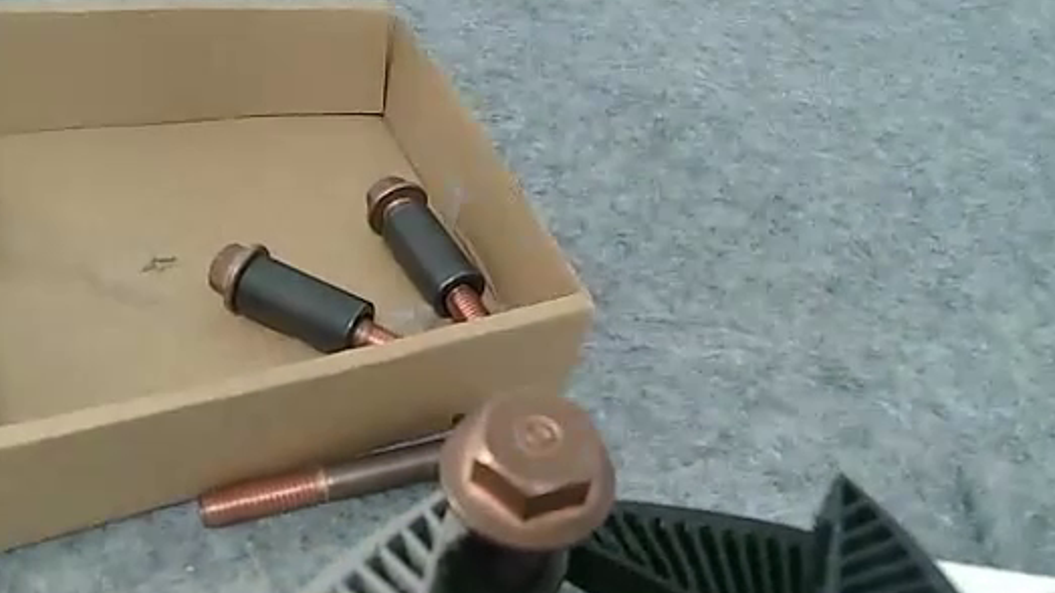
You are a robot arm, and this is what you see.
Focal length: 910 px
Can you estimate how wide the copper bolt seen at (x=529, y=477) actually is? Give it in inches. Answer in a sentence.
That'd be about 0.8 inches.

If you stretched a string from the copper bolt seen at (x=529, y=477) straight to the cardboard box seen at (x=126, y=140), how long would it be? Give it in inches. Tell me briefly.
roughly 11.9 inches

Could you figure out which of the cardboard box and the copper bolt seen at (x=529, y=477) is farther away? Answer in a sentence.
The cardboard box sits farther back.

